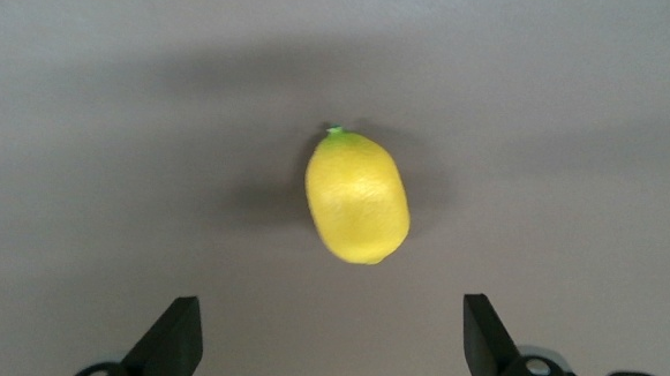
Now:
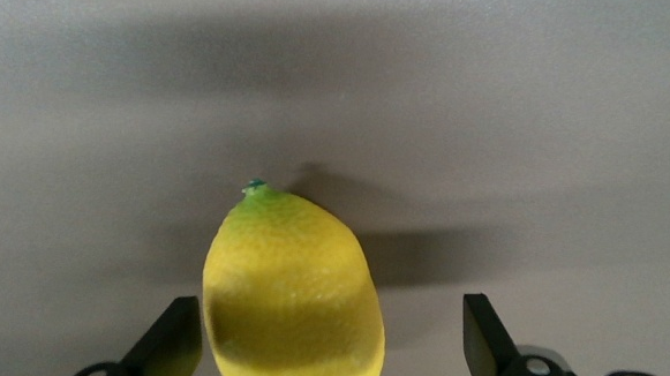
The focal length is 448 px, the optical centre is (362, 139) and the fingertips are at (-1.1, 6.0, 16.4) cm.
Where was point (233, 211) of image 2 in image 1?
[323, 141]
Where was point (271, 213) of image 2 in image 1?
[348, 139]
